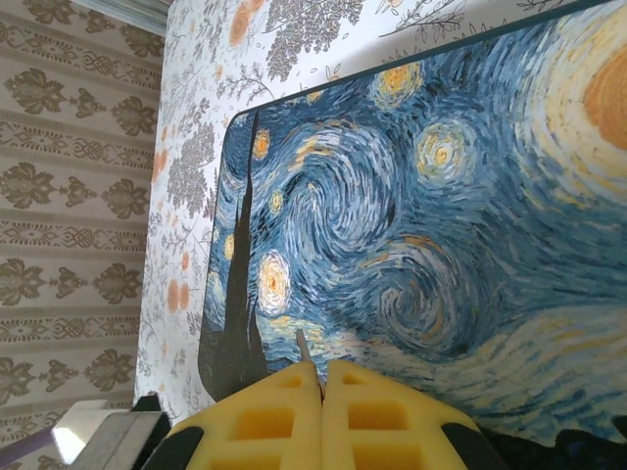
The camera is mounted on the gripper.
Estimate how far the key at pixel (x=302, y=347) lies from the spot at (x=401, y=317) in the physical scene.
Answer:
About 3.7 cm.
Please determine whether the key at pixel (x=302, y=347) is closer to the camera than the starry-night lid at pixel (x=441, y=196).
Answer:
no
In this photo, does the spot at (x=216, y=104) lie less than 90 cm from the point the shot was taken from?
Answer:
yes
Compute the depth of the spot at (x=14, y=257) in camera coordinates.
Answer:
54.8 cm or so.
